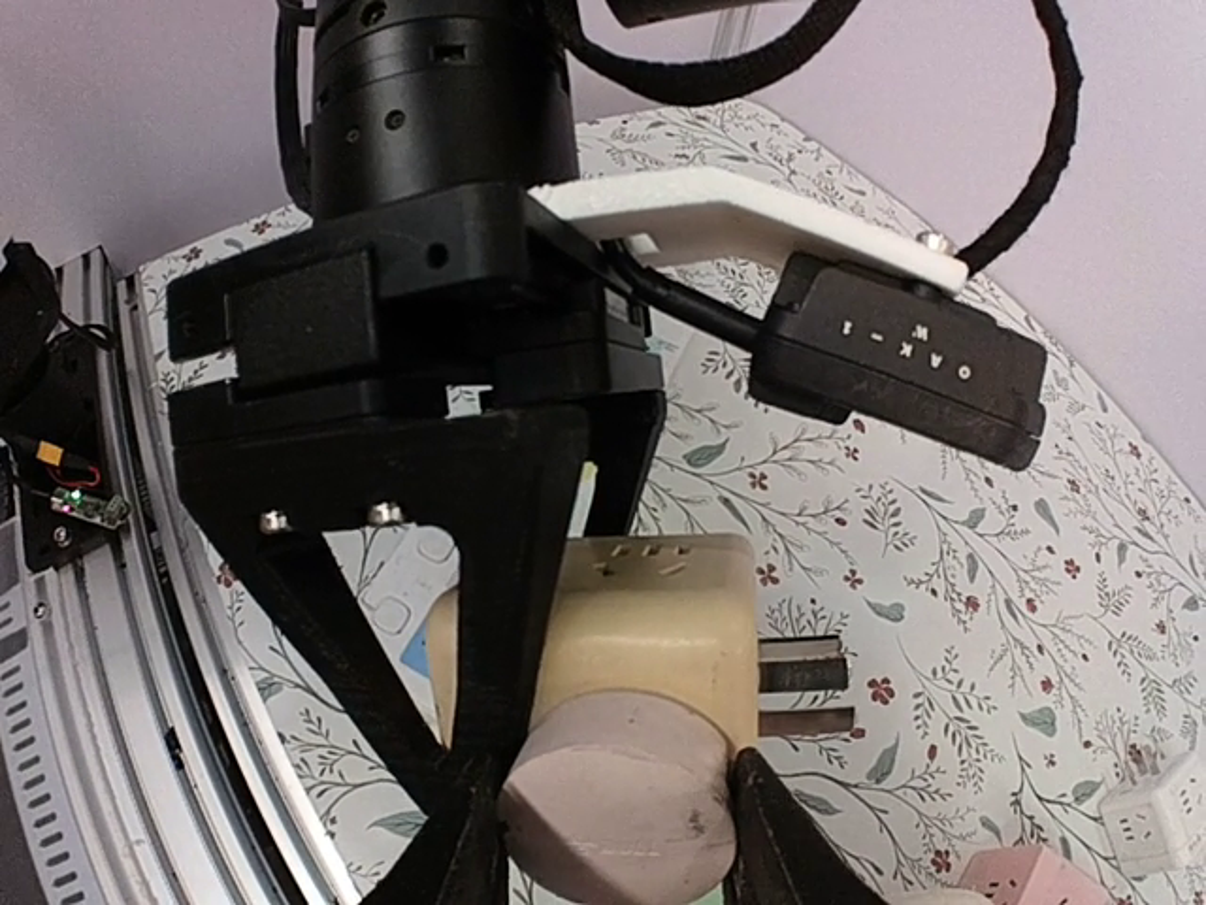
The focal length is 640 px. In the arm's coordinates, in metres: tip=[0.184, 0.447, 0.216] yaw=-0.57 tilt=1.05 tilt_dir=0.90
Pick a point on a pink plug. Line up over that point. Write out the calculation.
Pink plug: at (1027, 875)
Going straight down, the gripper lands at: (612, 781)
Gap right in the picture ~ 0.222 m
Gap up in the picture ~ -0.055 m
Picture right, in the arm's axes = (cos(yaw), sin(yaw)) = (cos(-0.57), sin(-0.57)) = (0.842, -0.540)
Picture up, in the arm's axes = (-sin(yaw), cos(yaw)) = (0.540, 0.842)
Move = gap right * picture right + gap up * picture up = 0.222 * (0.842, -0.540) + (-0.055) * (0.540, 0.842) = (0.157, -0.166) m
Goal = tip + move = (0.184, 0.447) + (0.157, -0.166) = (0.341, 0.281) m
Length of the move = sqrt(0.157**2 + (-0.166)**2) = 0.228 m
Lined up already (within 0.02 m)? 0.228 >= 0.02, so no
